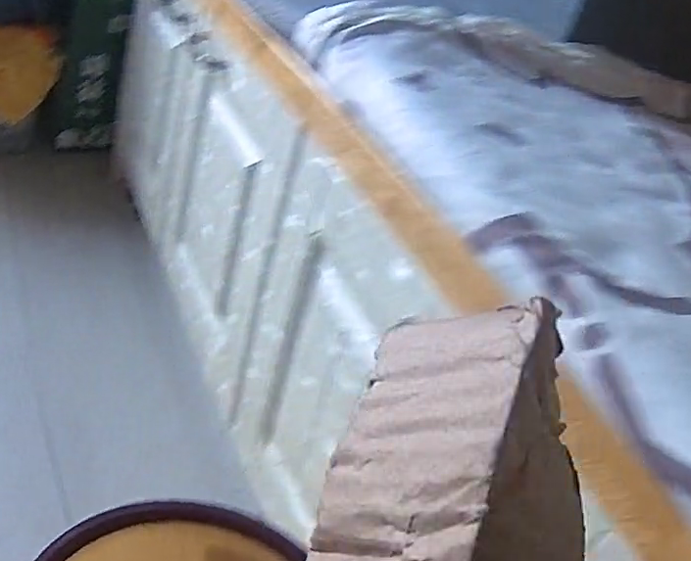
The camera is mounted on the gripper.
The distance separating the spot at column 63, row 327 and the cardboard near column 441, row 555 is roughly 98.7 centimeters.
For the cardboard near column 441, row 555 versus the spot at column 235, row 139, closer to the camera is the cardboard near column 441, row 555.
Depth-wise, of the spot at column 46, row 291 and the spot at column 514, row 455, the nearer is the spot at column 514, row 455.
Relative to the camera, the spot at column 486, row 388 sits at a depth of 11.6 centimeters.
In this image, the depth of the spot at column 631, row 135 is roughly 53.1 centimeters.
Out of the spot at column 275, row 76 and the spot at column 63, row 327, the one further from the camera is the spot at column 63, row 327.
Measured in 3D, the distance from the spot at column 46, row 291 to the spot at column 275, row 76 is 61.8 centimeters.
